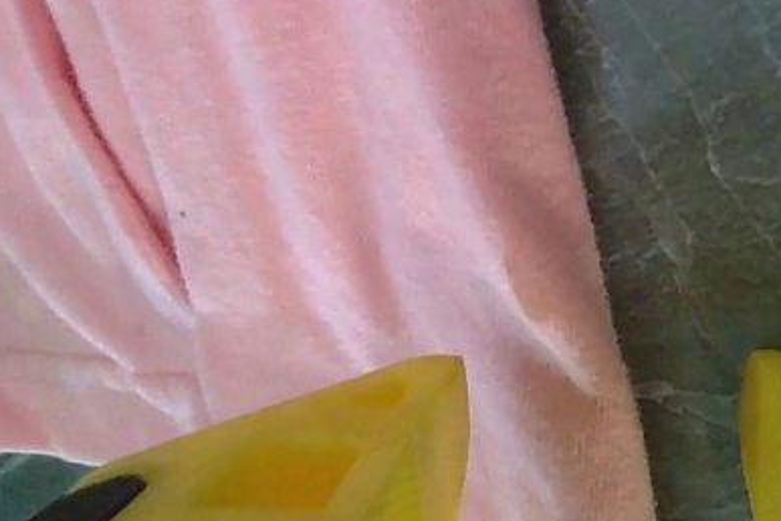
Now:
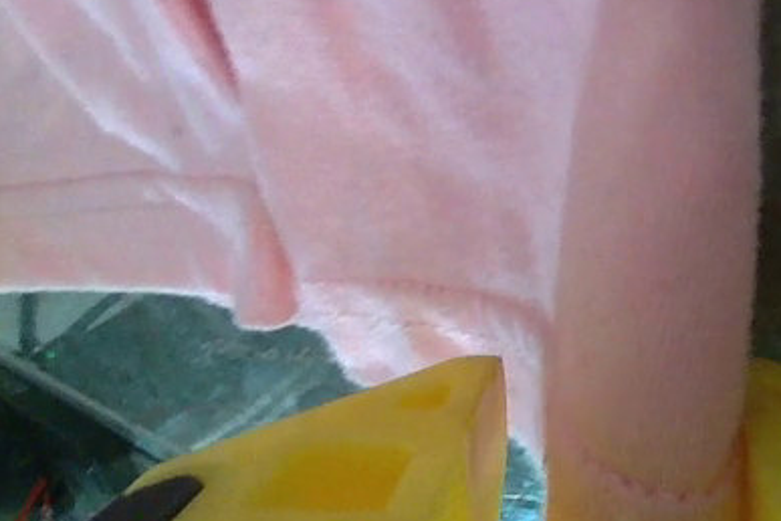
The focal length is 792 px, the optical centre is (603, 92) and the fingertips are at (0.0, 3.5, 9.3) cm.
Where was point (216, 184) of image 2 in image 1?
[172, 381]
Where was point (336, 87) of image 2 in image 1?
[277, 327]
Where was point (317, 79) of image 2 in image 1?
[262, 320]
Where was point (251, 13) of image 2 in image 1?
[211, 266]
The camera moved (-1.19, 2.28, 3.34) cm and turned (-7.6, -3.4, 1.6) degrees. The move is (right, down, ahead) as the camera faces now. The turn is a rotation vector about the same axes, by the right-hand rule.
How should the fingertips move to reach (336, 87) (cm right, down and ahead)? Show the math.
In image 1: (277, 327)
Lens distortion: small
Corrected for the turn = (277, 327) rotated by (7.6, 3.4, -1.6) degrees = (344, 220)
Parallax in y = 220 − 87 = 133 px
Pixels from centre = 220 − 92 = 128 px
Depth = (focal length × move down − pixels from centre × move ahead) / parallax = (792 × 2.28 − 128 × 3.34) / 133 = (1805.76 − 427.52) / 133 = 1378.24 / 133 = 10.4 cm
Right of the camera = (x − centre x) × depth / focal length = (336 − 603) × 10.4 / 792 = -3.5 cm
Down from the camera = (y − centre y) × depth / focal length = (87 − 92) × 10.4 / 792 = -0.1 cm
From the fingertips = (right, down, depth) − fingertips = (-3.5, -0.1, 10.4) − (0.0, 3.5, 9.3) = (-3.5, -3.6, 1.1) cm
Would closing now pinch that exact spot? no
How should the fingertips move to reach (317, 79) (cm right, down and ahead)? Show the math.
In image 1: (262, 320)
Lens distortion: small
Corrected for the turn = (262, 320) rotated by (7.6, 3.4, -1.6) degrees = (330, 214)
Parallax in y = 214 − 79 = 135 px
Pixels from centre = 214 − 92 = 122 px
Depth = (focal length × move down − pixels from centre × move ahead) / parallax = (792 × 2.28 − 122 × 3.34) / 135 = (1805.76 − 407.48) / 135 = 1398.28 / 135 = 10.4 cm
Right of the camera = (x − centre x) × depth / focal length = (317 − 603) × 10.4 / 792 = -3.8 cm
Down from the camera = (y − centre y) × depth / focal length = (79 − 92) × 10.4 / 792 = -0.2 cm
From the fingertips = (right, down, depth) − fingertips = (-3.8, -0.2, 10.4) − (0.0, 3.5, 9.3) = (-3.8, -3.7, 1.1) cm
Would closing now pinch that exact spot? no
